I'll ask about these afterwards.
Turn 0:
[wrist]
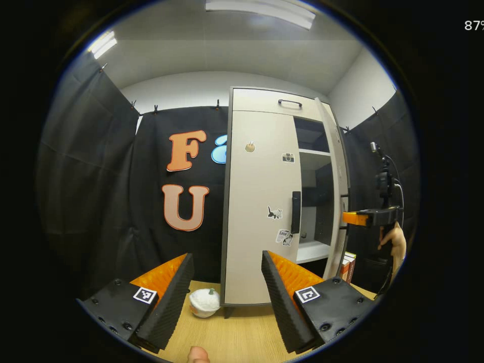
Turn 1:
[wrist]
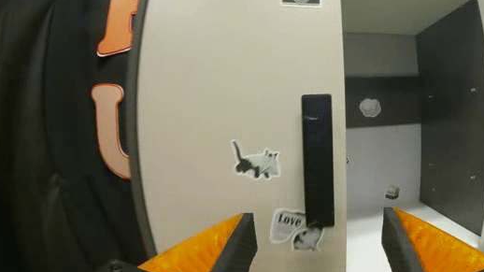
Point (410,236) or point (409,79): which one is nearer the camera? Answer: Point (410,236) is closest.
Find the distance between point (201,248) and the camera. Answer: It's roughly 12 centimeters from the lens.
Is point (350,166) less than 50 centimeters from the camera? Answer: no
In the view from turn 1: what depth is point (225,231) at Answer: The depth is 14 centimeters.
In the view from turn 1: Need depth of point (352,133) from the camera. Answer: Maybe 59 centimeters.
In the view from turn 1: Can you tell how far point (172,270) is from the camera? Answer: 10 centimeters, roughly.
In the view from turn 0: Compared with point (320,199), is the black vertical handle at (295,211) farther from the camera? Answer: no
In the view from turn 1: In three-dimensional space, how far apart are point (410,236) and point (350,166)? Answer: Just about 53 centimeters.
